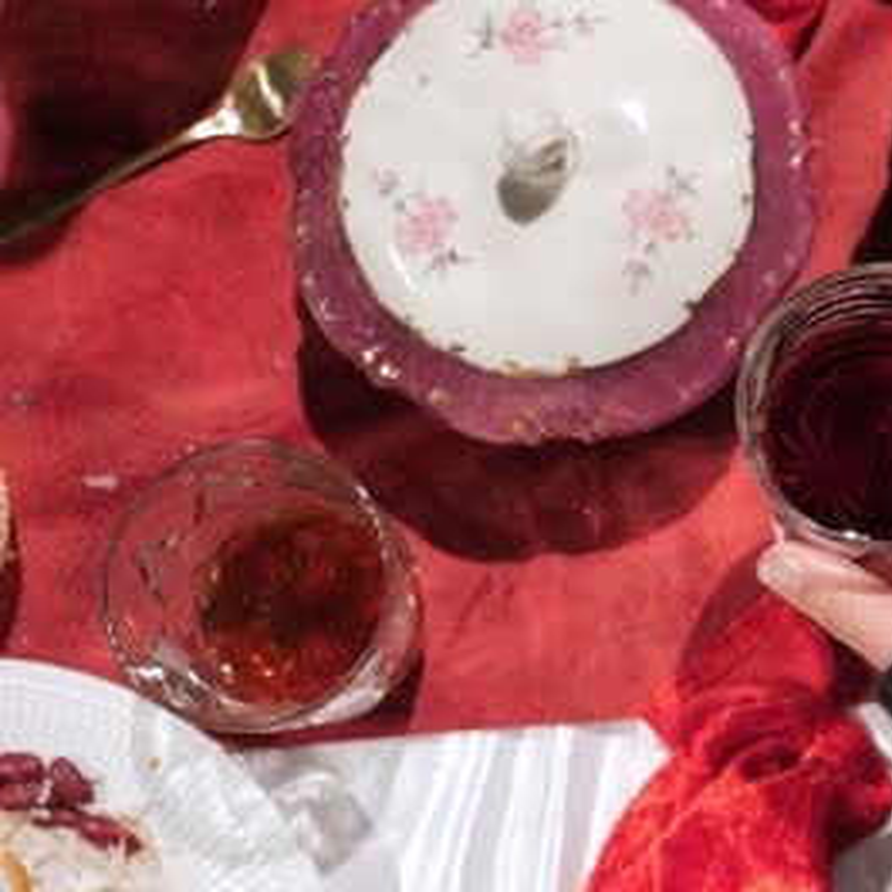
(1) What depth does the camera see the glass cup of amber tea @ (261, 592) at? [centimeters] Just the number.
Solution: 70.7
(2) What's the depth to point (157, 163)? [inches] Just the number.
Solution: 28.7
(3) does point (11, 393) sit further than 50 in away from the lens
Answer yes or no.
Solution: no
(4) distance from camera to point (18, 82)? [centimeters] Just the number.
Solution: 73.2
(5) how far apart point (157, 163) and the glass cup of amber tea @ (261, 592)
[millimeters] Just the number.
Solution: 131
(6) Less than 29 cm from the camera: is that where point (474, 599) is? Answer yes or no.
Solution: no
